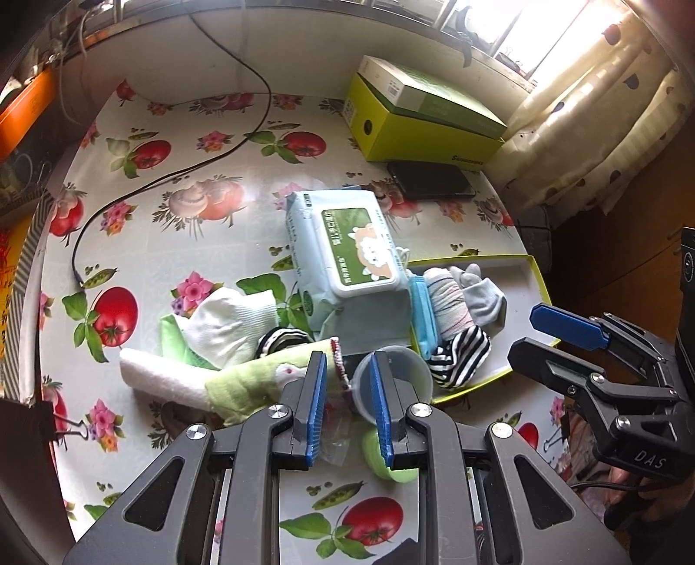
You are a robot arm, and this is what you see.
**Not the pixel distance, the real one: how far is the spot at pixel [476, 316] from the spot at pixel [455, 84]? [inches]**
It comes to 18 in.

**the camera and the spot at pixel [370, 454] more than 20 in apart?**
nope

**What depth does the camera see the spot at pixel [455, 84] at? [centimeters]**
The depth is 39 cm.

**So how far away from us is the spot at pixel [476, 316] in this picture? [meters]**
That's 0.29 m.

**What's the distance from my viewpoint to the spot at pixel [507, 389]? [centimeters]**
30 cm, roughly.

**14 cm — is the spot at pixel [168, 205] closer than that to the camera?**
nope

